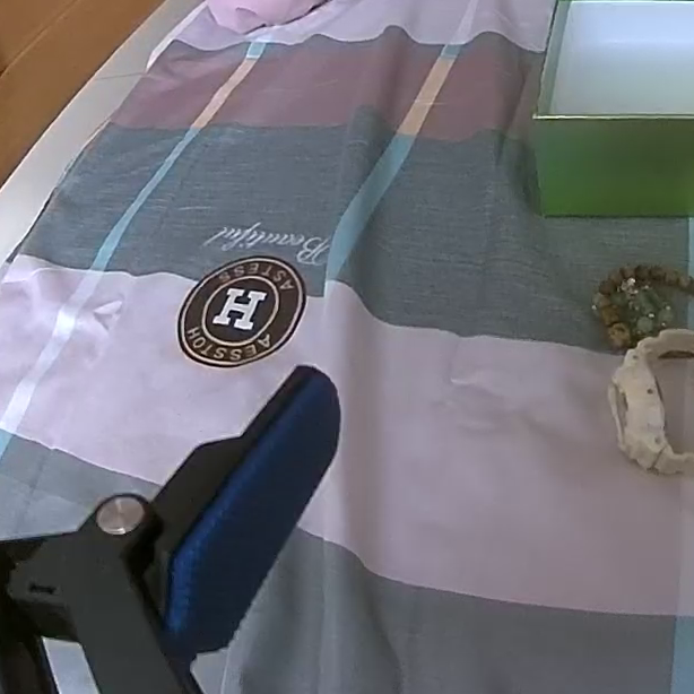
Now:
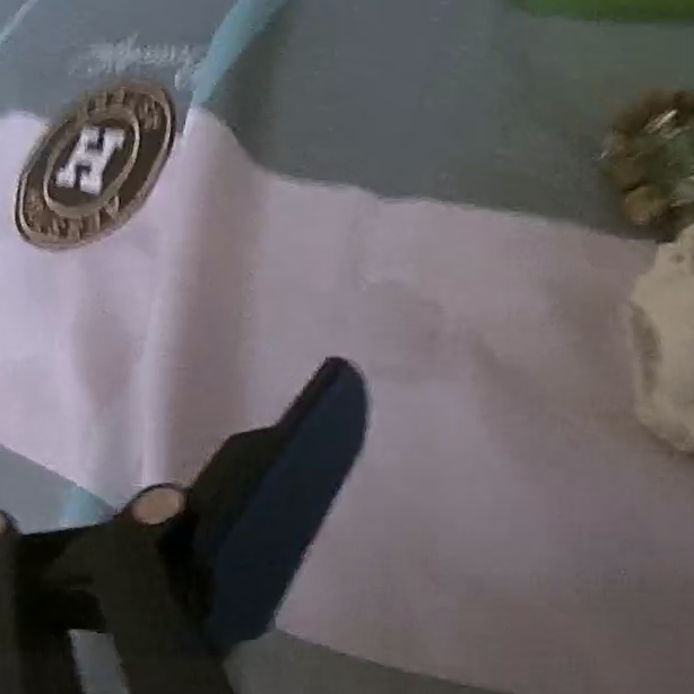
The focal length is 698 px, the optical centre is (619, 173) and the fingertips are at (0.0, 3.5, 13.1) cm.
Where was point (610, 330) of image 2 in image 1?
[603, 406]
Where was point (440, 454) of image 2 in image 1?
[508, 478]
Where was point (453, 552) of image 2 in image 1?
[518, 529]
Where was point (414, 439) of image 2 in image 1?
[492, 469]
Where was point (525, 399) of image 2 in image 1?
[555, 444]
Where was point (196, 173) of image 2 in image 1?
[339, 322]
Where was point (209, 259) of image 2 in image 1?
[352, 374]
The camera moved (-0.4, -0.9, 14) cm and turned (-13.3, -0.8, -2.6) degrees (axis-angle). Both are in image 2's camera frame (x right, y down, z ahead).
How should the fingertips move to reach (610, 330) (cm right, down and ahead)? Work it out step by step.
Match in image 1: (603, 406)
Lens distortion: too large to triangulate
Depth by eye ≈ 18.3 cm
Right of the camera = (x − centre x) × depth ÷ focal length = (610 − 619) × 18.3 ÷ 698 = -0.2 cm
Down from the camera = (y − centre y) × depth ÷ focal length = (330 − 173) × 18.3 ÷ 698 = 4.1 cm
From the fingertips = (right, down, depth) − fingertips = (-0.2, 4.1, 18.3) − (0.0, 3.5, 13.1) = (-0.2, 0.6, 5.2) cm
Is that point where the fingertips would close? no
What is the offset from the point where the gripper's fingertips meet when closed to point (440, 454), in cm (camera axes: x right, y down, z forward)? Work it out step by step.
Match in image 1: (508, 478)
Lens distortion: too large to triangulate
Depth by eye ≈ 16.0 cm
Right of the camera ≈ -4.5 cm
Down from the camera ≈ 7.0 cm
From the fingertips = (right, down, depth) − fingertips = (-4.5, 7.0, 16.0) − (0.0, 3.5, 13.1) = (-4.5, 3.5, 2.9) cm
Is that point where the fingertips would close? no
